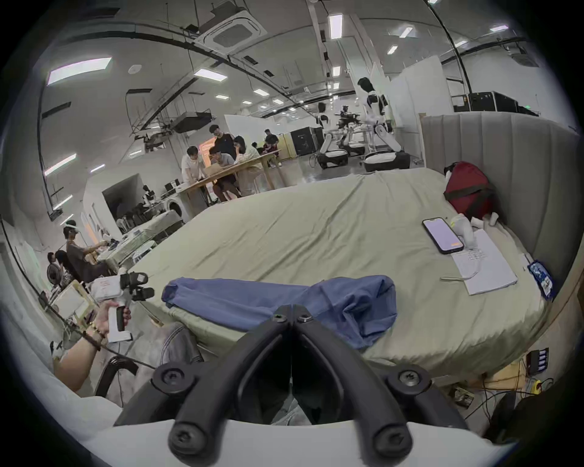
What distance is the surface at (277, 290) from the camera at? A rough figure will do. 38 cm
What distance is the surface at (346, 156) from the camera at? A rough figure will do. 358 cm
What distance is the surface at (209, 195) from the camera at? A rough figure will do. 330 cm
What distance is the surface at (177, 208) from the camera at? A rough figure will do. 275 cm
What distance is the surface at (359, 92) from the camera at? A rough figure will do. 410 cm
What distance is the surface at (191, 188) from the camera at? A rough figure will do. 243 cm
